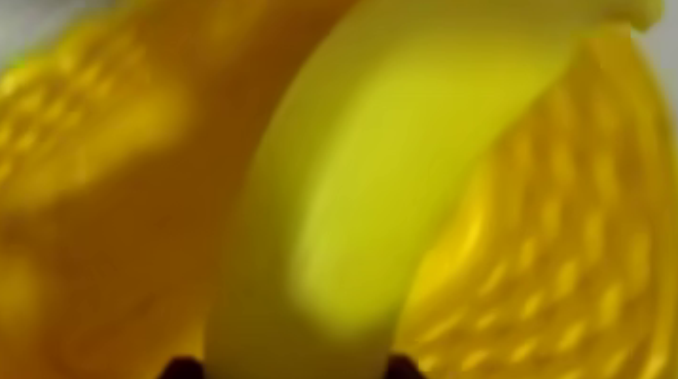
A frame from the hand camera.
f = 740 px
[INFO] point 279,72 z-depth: 25 centimeters
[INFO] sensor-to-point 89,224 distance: 24 centimeters
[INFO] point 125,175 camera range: 25 centimeters
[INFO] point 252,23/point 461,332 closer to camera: point 252,23
